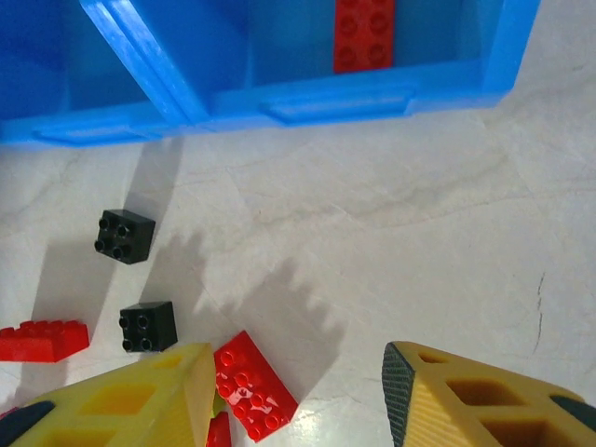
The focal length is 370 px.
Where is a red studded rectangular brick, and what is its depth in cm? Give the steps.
Position in the image: (247, 382)
Endpoints: (221, 347), (279, 427)
Size in the image = √((279 - 221)² + (427 - 347)²) = 99 px
True size ≈ 6.2 cm
Distance from the camera = focal length × true size / size in the image = 370 × 6.2 / 99 = 23.2 cm
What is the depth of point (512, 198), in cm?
20.2
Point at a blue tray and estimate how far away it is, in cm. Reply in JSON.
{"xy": [199, 65], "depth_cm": 18.1}
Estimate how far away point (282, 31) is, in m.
0.23
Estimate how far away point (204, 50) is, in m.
0.19
